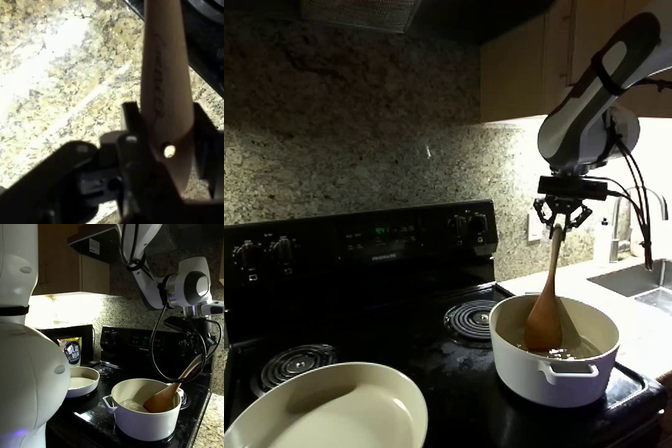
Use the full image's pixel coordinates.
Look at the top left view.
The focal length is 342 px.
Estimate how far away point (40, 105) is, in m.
0.518
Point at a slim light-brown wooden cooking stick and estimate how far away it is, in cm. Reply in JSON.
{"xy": [166, 55], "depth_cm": 15.0}
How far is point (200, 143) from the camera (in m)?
0.142
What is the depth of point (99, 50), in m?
0.471
